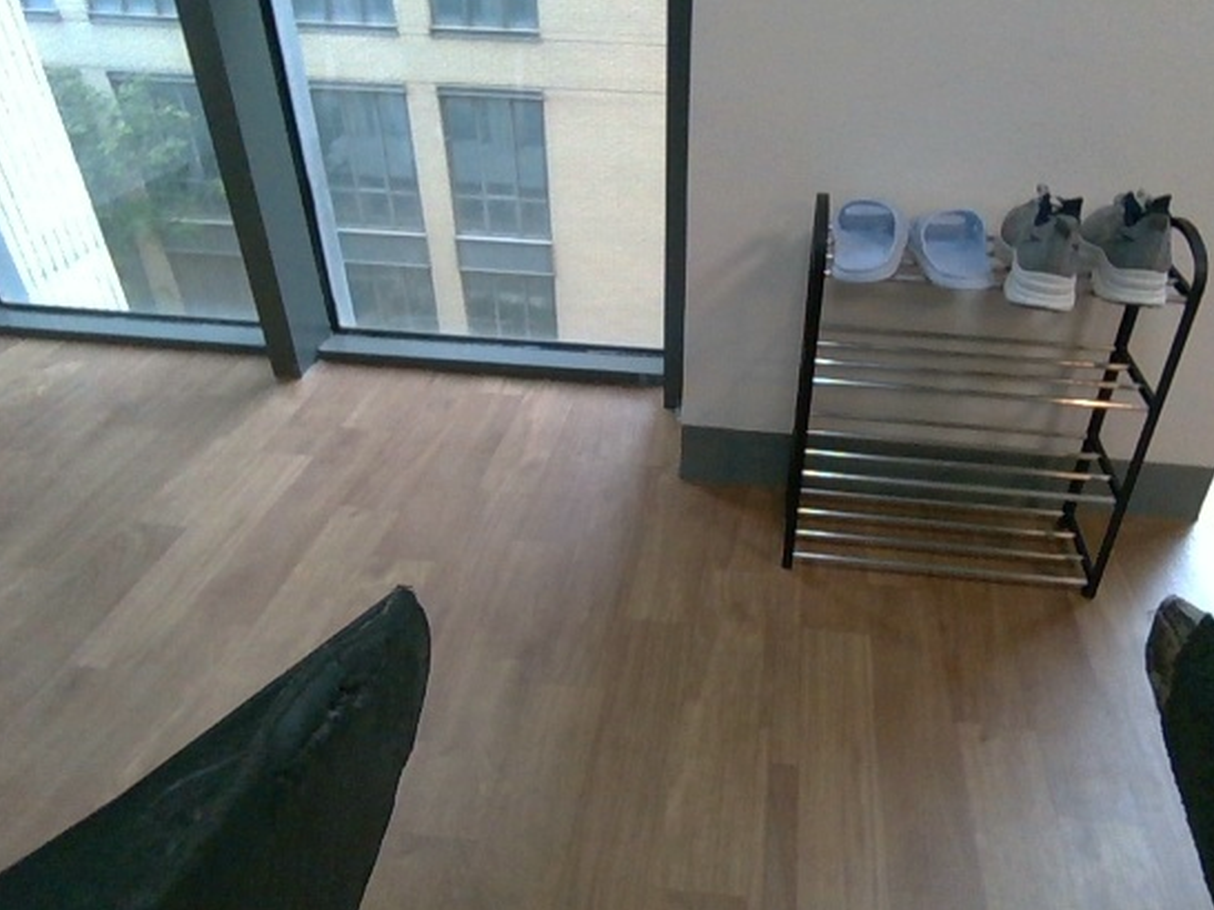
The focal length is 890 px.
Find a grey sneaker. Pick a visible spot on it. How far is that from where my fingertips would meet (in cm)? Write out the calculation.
Where the fingertips would meet: pixel (778, 620), depth ≈ 10.2 cm
Grey sneaker: pixel (1124, 234), depth ≈ 106.6 cm
Ahead = object depth − fingertip depth = 106.6 − 10.2 = 96.4 cm
Right of the fingertips ≈ 50.4 cm
Down from the fingertips ≈ -26.3 cm
Distance = √(ahead² + right² + down²) = √(96.4² + 50.4² + (-26.3)²) = 111.9 cm
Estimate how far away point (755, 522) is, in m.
1.423
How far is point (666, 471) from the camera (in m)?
1.548
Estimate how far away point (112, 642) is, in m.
1.220
